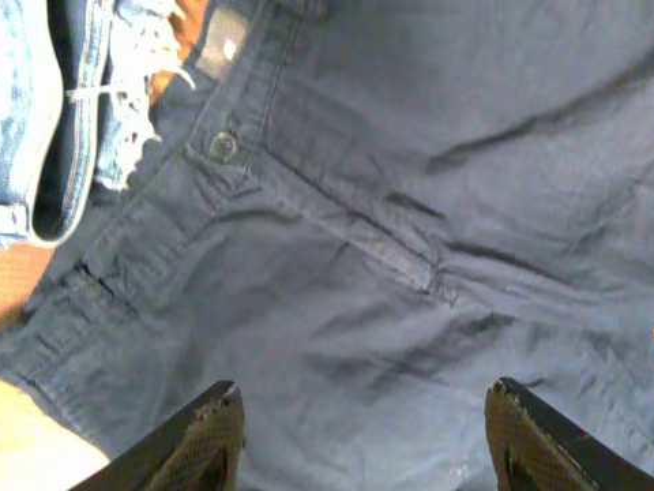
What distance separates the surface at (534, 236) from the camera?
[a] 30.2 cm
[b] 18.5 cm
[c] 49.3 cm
[a] 30.2 cm
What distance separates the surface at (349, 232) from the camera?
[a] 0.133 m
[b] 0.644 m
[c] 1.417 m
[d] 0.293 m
[d] 0.293 m
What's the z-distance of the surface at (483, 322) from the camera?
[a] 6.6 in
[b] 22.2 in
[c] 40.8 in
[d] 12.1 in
[d] 12.1 in
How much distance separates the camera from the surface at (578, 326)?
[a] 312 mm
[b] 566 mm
[a] 312 mm
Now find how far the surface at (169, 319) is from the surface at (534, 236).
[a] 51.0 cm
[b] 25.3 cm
[b] 25.3 cm
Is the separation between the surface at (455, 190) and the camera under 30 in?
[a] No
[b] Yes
[b] Yes
